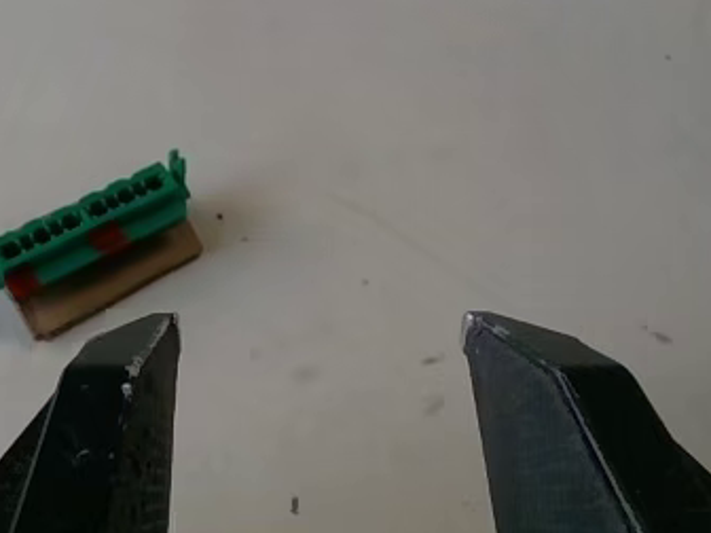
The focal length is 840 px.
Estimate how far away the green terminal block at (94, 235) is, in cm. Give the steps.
Real size ≈ 1.3 cm
Edges: (78, 201), (105, 256)
Size in the image = √((105 − 78)² + (256 − 201)²) = 61 px
Distance from the camera = focal length × real size ÷ size in the image = 840 × 1.3 ÷ 61 = 17.9 cm
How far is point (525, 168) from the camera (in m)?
0.220
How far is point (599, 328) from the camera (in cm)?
19.5
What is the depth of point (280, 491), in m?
0.168
